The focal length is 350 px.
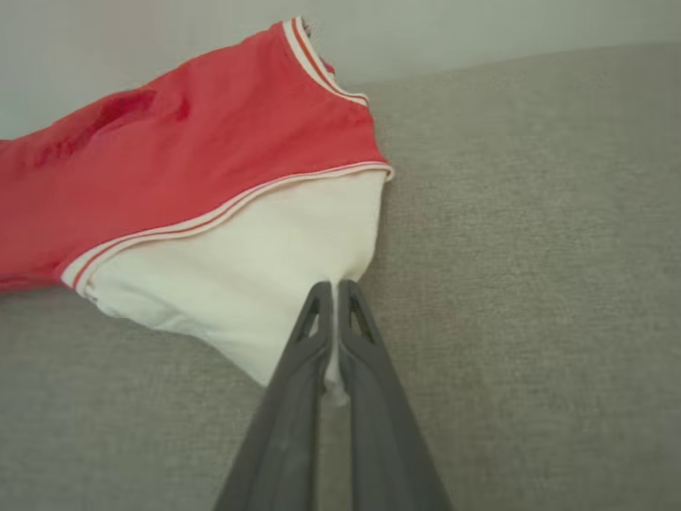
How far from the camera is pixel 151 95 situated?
24.5 cm

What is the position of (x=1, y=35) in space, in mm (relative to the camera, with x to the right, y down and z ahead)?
(-400, -261, 410)

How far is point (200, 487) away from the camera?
0.390 feet

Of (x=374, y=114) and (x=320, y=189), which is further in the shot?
(x=374, y=114)

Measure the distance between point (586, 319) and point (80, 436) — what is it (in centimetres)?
21.3

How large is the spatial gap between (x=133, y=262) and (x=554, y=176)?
215mm

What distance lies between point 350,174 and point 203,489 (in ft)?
0.51

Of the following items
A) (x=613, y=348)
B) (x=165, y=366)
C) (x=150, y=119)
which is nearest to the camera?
(x=613, y=348)

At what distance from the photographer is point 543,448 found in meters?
0.11

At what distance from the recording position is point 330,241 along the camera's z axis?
156mm

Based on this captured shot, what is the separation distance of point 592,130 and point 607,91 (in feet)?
0.19

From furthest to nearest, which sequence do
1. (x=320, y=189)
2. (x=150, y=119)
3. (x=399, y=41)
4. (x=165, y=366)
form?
(x=399, y=41) > (x=150, y=119) > (x=320, y=189) > (x=165, y=366)

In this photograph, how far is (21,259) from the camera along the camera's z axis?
17.9cm

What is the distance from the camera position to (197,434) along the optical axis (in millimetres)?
130

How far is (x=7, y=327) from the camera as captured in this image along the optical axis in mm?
179

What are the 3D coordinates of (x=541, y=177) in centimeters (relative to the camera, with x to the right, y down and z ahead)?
(10.8, -4.2, 18.7)

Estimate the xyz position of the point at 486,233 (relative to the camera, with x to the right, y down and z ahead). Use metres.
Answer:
(0.070, -0.011, 0.167)

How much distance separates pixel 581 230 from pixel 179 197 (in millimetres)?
202

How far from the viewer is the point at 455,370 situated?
0.426 feet

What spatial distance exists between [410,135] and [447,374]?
155mm

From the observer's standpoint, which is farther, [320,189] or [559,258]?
[320,189]

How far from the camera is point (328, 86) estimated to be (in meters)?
0.23
